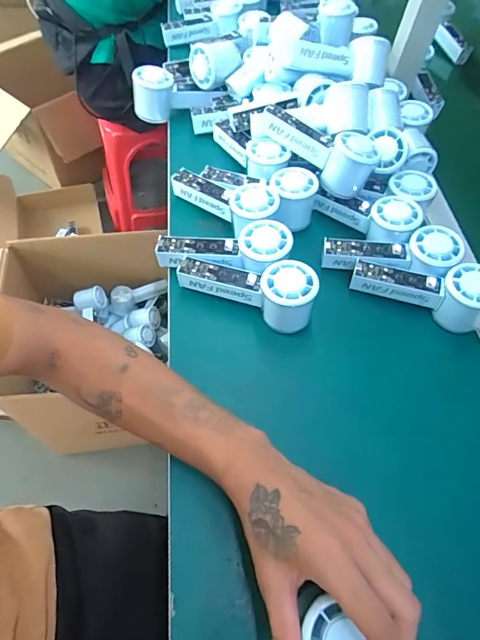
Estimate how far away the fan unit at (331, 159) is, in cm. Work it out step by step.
Endpoints: (254, 126), (377, 165)
True size ≈ 16.3 cm
Size in pixels = sqrt((377 - 254)^2 + (165 - 126)^2) = 129 px
Focal length ≈ 400 px
Distance = focal length * true size / size in pixels = 400 * 16.3 / 129 = 50.5 cm
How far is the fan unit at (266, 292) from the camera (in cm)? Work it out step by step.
Endpoints: (182, 261), (313, 305)
True size ≈ 15.2 cm
Size in pixels = sqrt((313 - 182)^2 + (305 - 261)^2) = 138 px
Distance = focal length * true size / size in pixels = 400 * 15.2 / 138 = 44.1 cm
